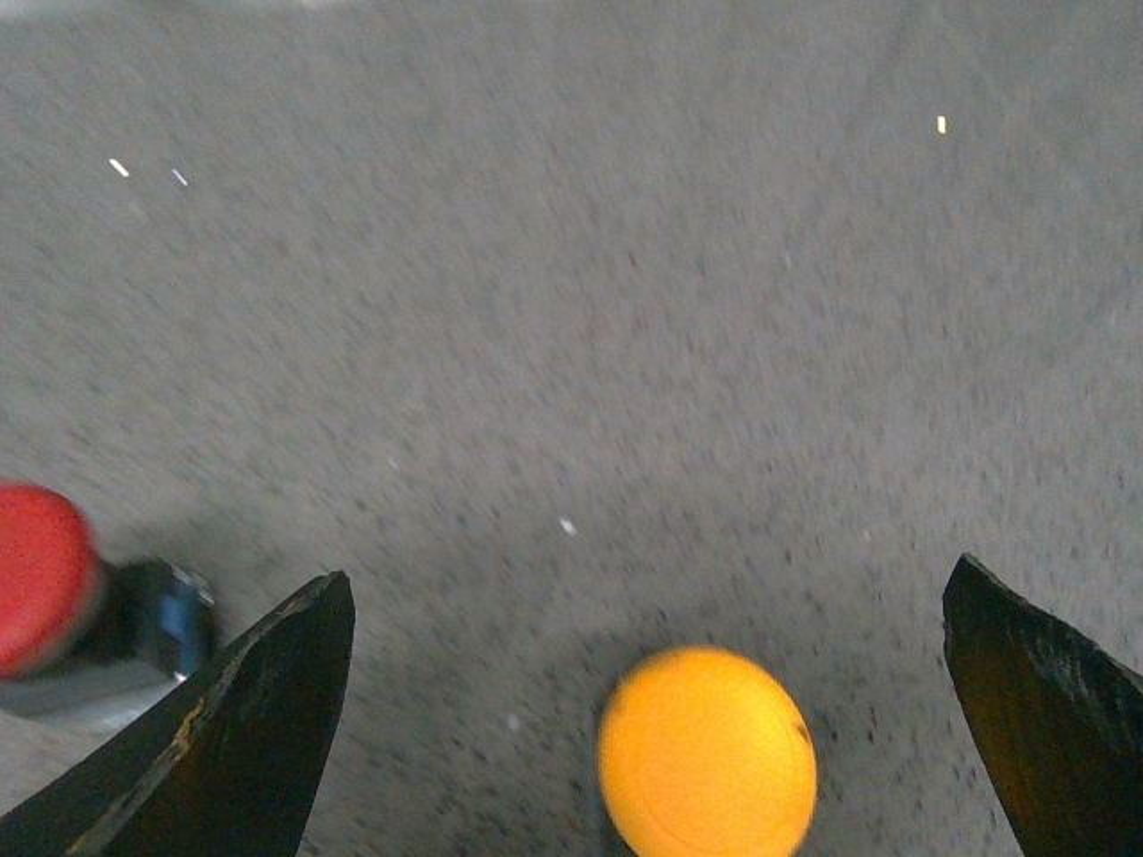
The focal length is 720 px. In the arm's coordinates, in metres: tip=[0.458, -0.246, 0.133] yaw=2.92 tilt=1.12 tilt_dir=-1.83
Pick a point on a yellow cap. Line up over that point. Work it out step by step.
Yellow cap: at (708, 768)
Where the gripper would land: (559, 743)
Gap right in the picture ≈ 0.020 m
Gap up in the picture ≈ -0.017 m
Picture right, in the arm's axes = (cos(yaw), sin(yaw)) = (cos(2.92), sin(2.92)) = (-0.976, 0.220)
Picture up, in the arm's axes = (-sin(yaw), cos(yaw)) = (-0.220, -0.976)
Move = gap right × picture right + gap up × picture up = 0.020 × (-0.976, 0.220) + (-0.017) × (-0.220, -0.976) = (-0.016, 0.021) m
Goal = tip + move = (0.458, -0.246) + (-0.016, 0.021) = (0.442, -0.225) m
Length of the move = √((-0.016)² + 0.021²) = 0.026 m
Lined up before the move (within 0.02 m)? 0.026 ≥ 0.02, so no
